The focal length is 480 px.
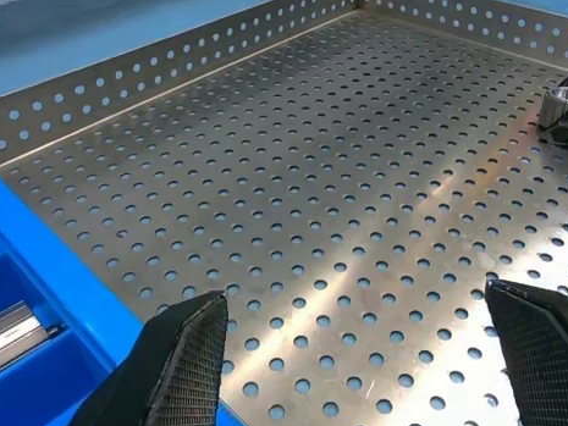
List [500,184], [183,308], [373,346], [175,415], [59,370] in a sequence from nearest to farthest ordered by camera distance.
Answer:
[175,415], [183,308], [59,370], [373,346], [500,184]

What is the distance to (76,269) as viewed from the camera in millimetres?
169

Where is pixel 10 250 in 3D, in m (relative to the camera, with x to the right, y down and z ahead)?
(-0.104, 0.015, 0.187)

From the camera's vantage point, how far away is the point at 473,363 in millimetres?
193

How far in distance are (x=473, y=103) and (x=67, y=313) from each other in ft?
1.01

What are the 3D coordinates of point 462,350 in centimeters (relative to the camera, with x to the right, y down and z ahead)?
(7.6, 5.9, 19.8)

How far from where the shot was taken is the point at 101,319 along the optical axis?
0.15 metres

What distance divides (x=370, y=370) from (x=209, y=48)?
298 millimetres

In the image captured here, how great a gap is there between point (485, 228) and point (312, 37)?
0.895ft

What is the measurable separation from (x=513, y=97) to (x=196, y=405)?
349 mm

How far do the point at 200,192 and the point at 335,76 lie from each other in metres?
0.17

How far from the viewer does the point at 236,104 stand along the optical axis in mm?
365

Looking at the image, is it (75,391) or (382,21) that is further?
(382,21)

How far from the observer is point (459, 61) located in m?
0.40

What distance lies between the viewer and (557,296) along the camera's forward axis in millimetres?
84

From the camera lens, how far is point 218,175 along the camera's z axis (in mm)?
300

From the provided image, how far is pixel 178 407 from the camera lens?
0.07m

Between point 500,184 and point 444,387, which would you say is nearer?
point 444,387

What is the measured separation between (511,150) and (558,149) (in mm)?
32

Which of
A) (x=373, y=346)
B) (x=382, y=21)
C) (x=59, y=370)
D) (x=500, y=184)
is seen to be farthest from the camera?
(x=382, y=21)

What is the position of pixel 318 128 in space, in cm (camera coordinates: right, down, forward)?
(2.4, -5.8, 33.3)

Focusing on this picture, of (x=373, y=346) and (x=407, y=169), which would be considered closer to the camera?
(x=373, y=346)

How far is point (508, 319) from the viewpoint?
3.73 inches
